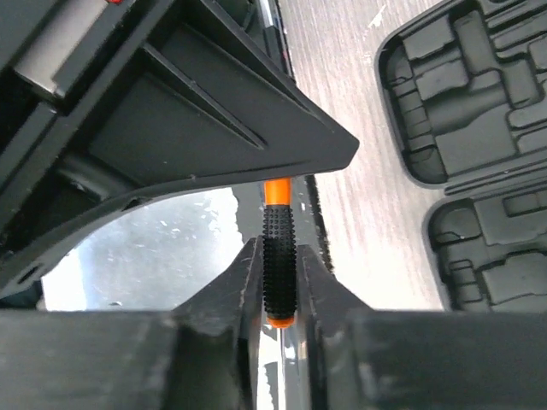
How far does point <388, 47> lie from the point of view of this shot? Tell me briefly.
Close to 12.7 inches.

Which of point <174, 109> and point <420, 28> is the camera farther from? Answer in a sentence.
That would be point <420, 28>.

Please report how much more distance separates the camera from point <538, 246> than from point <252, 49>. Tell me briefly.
Something like 6.4 inches.

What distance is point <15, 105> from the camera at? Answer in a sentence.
I'd estimate 3.6 inches.

